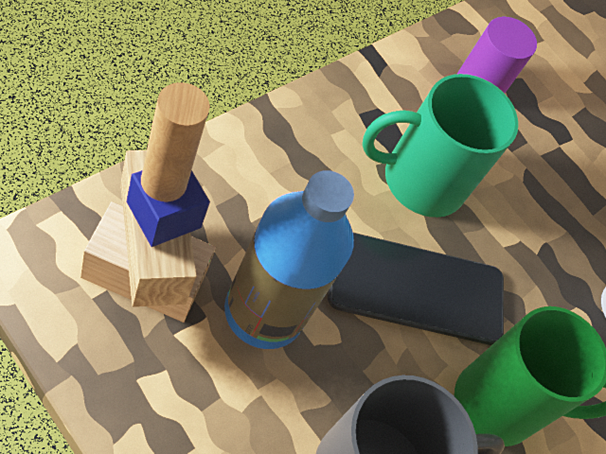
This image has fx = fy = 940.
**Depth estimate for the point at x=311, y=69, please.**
196.1 cm

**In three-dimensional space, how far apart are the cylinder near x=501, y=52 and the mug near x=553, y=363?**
28.3 cm

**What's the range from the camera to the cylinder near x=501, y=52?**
83.6 cm

